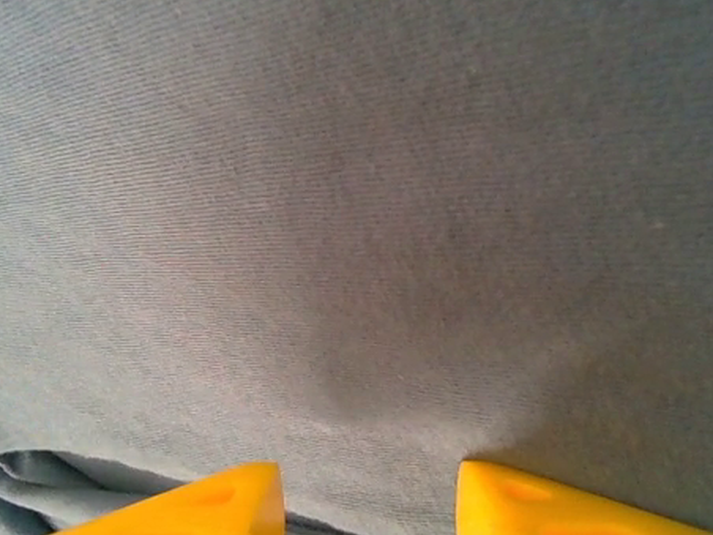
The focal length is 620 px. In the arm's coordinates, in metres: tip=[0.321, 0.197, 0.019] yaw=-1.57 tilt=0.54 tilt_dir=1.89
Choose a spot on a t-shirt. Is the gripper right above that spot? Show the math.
T-shirt: at (366, 163)
Going straight down, the gripper lands at: (387, 463)
Offset right in the picture ≈ -0.003 m
Offset up in the picture ≈ 0.051 m
Picture right, in the arm's axes = (cos(yaw), sin(yaw)) = (cos(-1.57), sin(-1.57)) = (0.001, -1.000)
Picture up, in the arm's axes = (-sin(yaw), cos(yaw)) = (1.000, 0.001)
Move = offset right * picture right + offset up * picture up = -0.003 * (0.001, -1.000) + 0.051 * (1.000, 0.001) = (0.051, 0.003) m
New position = tip + move = (0.321, 0.197) + (0.051, 0.003) = (0.372, 0.200) m
Distance to move = sqrt(0.051^2 + 0.003^2) = 0.051 m
Lined up (within 0.02 m)? 0.051 >= 0.02, so no
